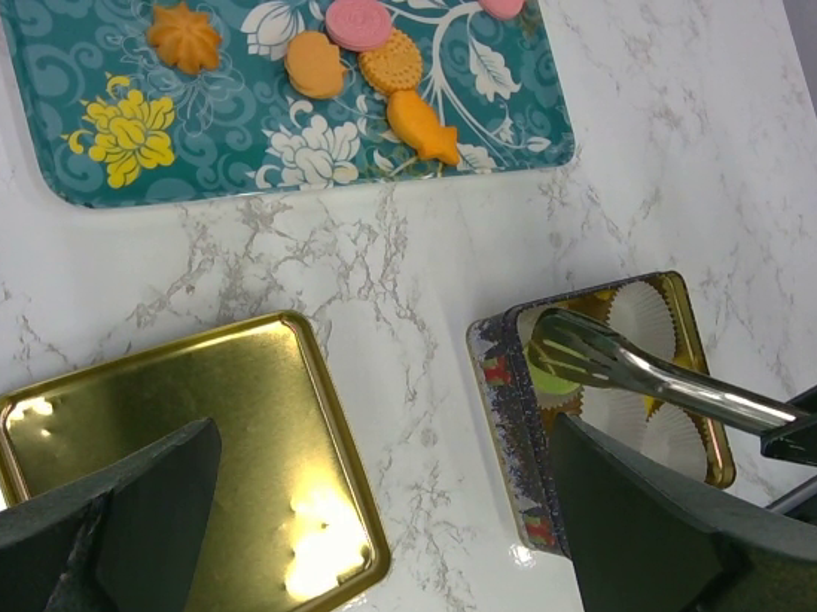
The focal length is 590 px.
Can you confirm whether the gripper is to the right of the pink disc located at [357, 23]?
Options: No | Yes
Yes
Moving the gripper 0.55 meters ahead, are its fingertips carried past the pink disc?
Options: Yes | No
Yes
